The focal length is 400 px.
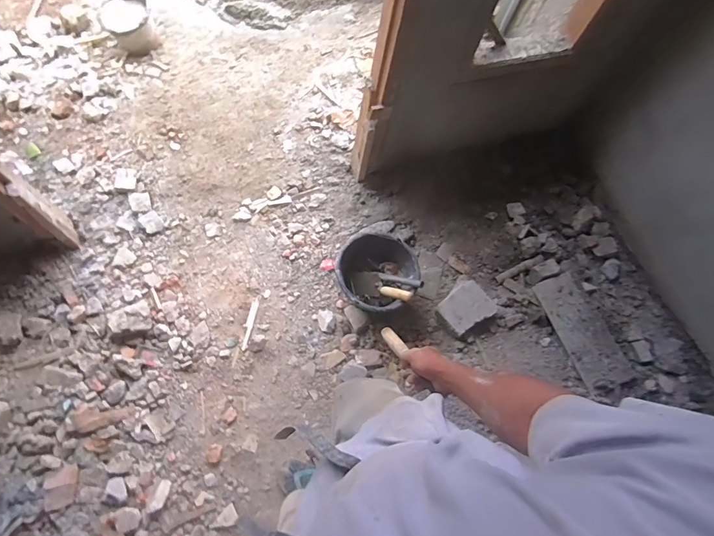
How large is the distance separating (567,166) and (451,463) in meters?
1.51

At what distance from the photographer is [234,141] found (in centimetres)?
160.8

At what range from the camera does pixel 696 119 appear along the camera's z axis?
1221 mm

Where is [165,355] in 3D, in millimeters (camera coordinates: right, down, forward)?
(-626, 284, 1255)

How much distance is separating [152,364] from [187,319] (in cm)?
17.8

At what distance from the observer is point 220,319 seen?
1343 mm

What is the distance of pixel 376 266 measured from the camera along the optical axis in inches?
54.51

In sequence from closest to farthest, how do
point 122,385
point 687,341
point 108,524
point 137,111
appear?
point 108,524 → point 122,385 → point 687,341 → point 137,111

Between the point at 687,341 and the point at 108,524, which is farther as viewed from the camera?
the point at 687,341

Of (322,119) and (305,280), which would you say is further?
(322,119)

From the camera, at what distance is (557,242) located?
5.075 feet

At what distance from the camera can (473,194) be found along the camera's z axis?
1.56 metres

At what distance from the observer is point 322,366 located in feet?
4.34

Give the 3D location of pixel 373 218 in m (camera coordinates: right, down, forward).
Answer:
(0.058, -0.192, 1.532)

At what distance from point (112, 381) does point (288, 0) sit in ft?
6.39

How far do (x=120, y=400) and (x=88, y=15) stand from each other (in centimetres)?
190.7

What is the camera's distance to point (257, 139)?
5.328 ft

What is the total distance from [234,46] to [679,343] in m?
2.20

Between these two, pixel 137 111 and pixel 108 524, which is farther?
pixel 137 111

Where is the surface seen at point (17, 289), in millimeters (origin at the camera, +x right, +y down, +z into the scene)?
(-1127, 71, 1246)

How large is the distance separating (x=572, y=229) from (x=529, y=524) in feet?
5.06

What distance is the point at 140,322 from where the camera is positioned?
1248 mm

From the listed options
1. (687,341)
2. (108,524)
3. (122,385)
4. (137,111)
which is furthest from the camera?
(137,111)
